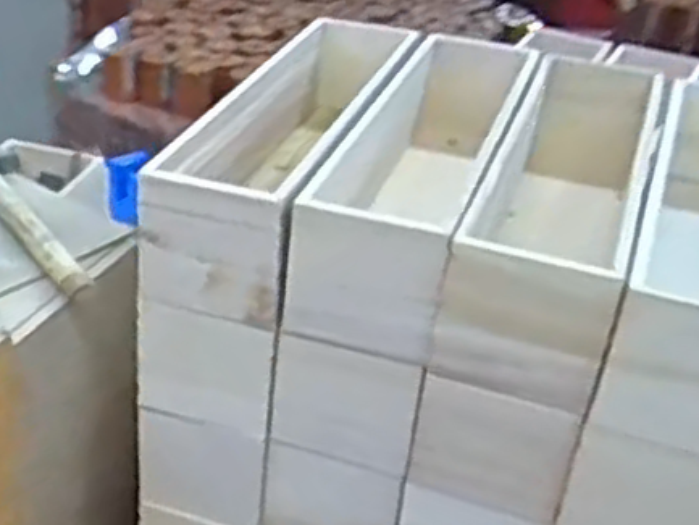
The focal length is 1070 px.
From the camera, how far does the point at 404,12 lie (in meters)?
2.34

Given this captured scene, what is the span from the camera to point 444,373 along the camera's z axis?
0.68 meters

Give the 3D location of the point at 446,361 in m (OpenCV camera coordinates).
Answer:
(0.059, 0.062, 0.674)

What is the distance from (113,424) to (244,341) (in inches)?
8.41

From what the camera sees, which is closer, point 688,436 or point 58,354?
point 688,436

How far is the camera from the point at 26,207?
836 mm

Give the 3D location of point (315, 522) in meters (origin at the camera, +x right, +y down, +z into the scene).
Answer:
(-0.025, 0.190, 0.776)

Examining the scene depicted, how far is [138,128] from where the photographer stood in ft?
6.71

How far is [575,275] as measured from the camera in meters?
0.62

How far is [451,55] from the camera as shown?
3.138 feet

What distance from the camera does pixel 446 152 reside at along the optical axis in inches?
38.91

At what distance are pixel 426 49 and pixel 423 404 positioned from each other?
378 mm

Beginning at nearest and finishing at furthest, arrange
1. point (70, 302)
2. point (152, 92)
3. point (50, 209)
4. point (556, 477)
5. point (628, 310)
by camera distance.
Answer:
1. point (628, 310)
2. point (556, 477)
3. point (70, 302)
4. point (50, 209)
5. point (152, 92)

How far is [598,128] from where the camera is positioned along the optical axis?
0.92 m

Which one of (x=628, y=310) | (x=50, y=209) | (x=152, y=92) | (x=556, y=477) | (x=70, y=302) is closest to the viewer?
(x=628, y=310)

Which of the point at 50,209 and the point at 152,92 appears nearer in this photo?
the point at 50,209

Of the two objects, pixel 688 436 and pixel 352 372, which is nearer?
pixel 688 436

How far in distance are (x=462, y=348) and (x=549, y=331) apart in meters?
0.06

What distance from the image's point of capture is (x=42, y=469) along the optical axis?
2.598 feet

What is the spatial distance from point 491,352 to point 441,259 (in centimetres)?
6.8

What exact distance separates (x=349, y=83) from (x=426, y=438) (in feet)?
1.30

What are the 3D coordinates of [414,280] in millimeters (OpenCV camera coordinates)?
(38, 11, 653)

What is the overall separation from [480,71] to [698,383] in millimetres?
417
